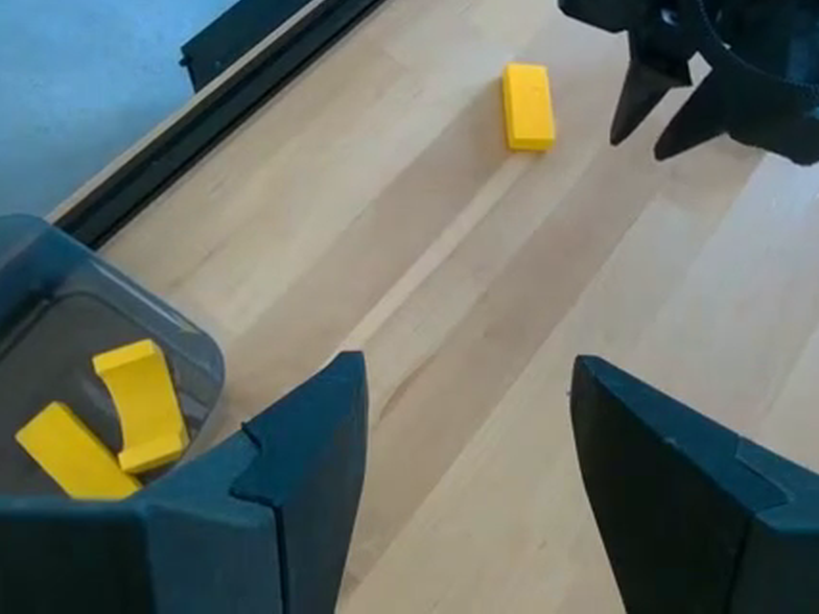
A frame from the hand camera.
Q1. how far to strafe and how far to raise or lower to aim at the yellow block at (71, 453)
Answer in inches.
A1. Left 7.3 inches and down 5.4 inches

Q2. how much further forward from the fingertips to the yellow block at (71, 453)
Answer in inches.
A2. 6.5 inches

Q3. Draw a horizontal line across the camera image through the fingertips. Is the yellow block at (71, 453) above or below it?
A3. Below

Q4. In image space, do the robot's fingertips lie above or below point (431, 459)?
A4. Above

